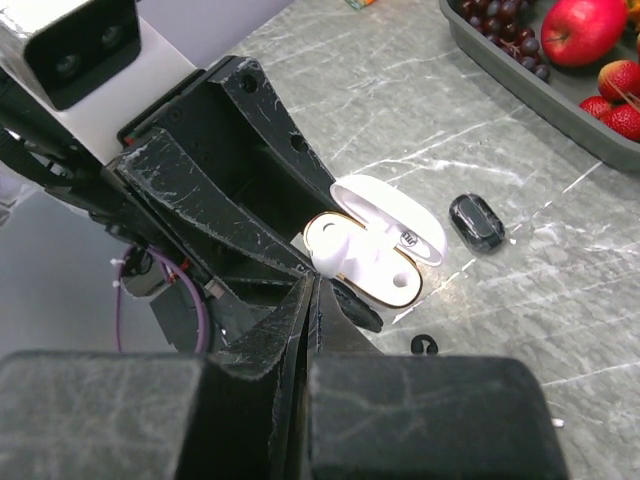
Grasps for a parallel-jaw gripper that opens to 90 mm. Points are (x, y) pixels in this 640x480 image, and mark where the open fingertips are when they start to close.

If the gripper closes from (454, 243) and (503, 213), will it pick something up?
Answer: Yes

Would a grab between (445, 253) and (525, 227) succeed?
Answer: Yes

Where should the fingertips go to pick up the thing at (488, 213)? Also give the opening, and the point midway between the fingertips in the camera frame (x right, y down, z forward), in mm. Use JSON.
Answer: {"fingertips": [[452, 239], [500, 211]], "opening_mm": 59, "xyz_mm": [160, -13, 421]}

